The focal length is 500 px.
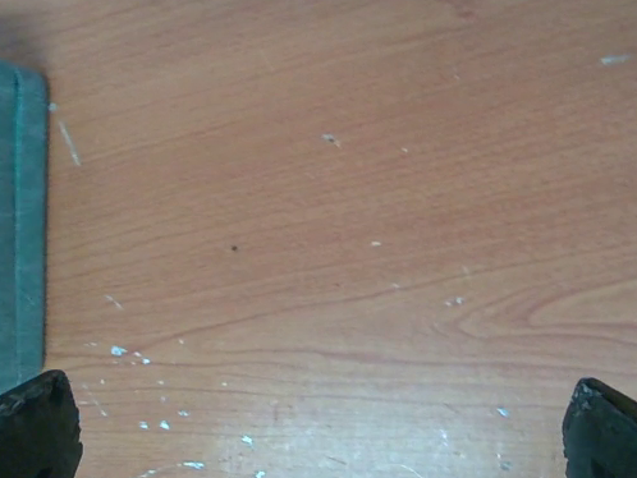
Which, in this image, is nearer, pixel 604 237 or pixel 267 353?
pixel 604 237

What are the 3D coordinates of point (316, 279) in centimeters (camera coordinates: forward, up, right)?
(21.4, -1.7, -0.1)

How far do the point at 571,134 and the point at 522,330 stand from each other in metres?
0.075

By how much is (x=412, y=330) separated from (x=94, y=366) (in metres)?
0.165

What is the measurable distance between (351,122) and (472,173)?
0.168 ft

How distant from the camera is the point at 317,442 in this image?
227 millimetres

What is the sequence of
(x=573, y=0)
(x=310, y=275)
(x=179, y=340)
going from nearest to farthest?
1. (x=573, y=0)
2. (x=310, y=275)
3. (x=179, y=340)

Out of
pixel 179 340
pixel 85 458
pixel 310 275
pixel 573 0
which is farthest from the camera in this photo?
pixel 85 458

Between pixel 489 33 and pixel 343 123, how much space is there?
0.063m

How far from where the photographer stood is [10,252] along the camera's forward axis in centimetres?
23.3

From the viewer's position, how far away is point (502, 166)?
0.186m

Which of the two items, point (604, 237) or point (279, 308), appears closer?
point (604, 237)

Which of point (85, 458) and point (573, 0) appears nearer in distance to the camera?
point (573, 0)

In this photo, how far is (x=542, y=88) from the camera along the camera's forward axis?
178mm

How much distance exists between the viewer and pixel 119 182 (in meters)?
0.235

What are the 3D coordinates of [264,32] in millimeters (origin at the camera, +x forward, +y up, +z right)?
(203, 85, -22)

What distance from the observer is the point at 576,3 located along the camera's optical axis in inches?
6.70

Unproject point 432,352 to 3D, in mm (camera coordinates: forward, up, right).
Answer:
(205, -46, 46)

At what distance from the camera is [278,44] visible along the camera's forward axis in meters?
0.202

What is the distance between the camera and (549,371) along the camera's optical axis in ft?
0.633

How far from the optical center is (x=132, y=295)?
24.3 centimetres

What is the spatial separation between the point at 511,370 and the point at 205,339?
13.4 centimetres

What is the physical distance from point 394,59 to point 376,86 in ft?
0.039
